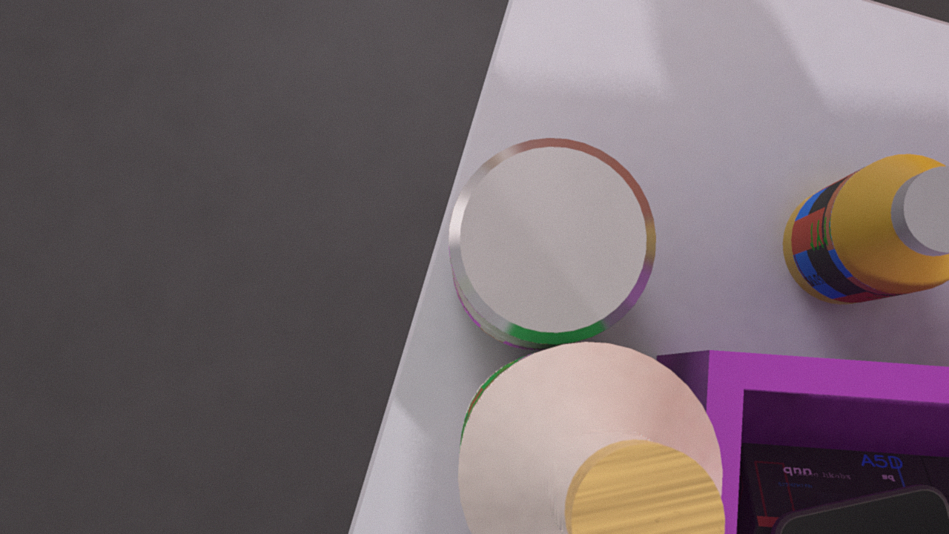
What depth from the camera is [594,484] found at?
0.243 metres

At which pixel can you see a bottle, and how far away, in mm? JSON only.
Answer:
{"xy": [582, 452], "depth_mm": 278}

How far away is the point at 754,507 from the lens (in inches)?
19.08

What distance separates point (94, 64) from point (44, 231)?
0.166 metres

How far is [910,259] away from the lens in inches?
17.61

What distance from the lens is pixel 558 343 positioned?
0.440m

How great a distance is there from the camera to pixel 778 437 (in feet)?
1.771

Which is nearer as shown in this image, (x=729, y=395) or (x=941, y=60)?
(x=729, y=395)

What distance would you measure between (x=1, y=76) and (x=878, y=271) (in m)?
0.963

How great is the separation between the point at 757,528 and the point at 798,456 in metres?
0.046

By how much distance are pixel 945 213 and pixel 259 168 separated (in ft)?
2.761

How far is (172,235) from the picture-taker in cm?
117.6

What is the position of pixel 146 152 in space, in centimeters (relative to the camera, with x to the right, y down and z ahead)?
(-31.2, -10.9, 118.3)

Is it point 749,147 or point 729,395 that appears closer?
point 729,395

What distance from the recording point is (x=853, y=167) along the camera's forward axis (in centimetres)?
55.3

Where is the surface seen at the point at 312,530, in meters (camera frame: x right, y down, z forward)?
(-0.150, 0.244, 1.153)

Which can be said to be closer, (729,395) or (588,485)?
(588,485)

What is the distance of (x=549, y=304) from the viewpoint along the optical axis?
17.21 inches
